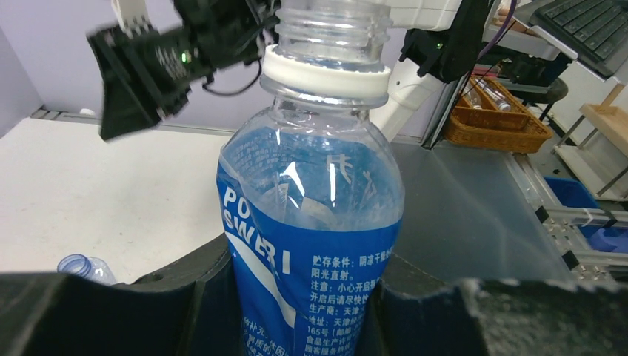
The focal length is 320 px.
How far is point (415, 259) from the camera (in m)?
0.62
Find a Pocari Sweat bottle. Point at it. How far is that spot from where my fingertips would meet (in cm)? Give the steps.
Where the fingertips would meet: at (301, 218), depth ≈ 14.9 cm
Pocari Sweat bottle: at (310, 188), depth ≈ 7.4 cm
Forward = object depth - fingertip depth = 7.4 - 14.9 = -7.5 cm
Right of the fingertips ≈ 0.5 cm
Down from the fingertips ≈ -1.5 cm
Total distance = √(forward² + right² + down²) = √((-7.5)² + 0.5² + (-1.5)²) = 7.7 cm
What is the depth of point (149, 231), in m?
0.60
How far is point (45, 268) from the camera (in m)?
0.53
